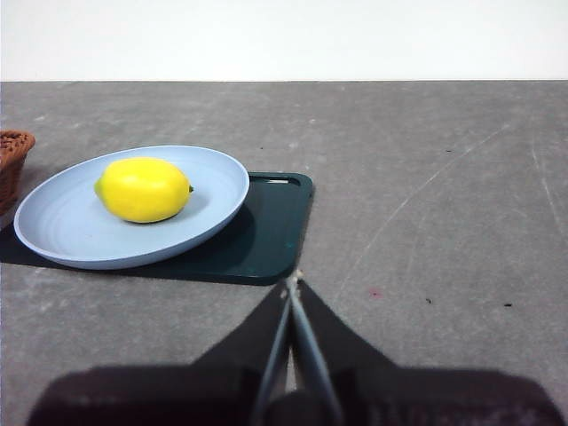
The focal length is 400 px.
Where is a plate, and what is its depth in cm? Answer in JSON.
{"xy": [53, 232], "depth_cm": 34.3}
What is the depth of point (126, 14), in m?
0.71
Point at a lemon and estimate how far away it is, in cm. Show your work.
Location: (143, 190)
Edges: (143, 157), (143, 223)
Span in pixels = 223 - 157 = 66 px
Physical span ≈ 5.7 cm
Distance = focal length × physical span / span in pixels = 400 × 5.7 / 66 = 34.5 cm
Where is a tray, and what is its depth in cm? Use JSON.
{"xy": [262, 234], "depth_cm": 34.8}
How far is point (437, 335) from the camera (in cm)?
25.9
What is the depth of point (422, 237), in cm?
34.2
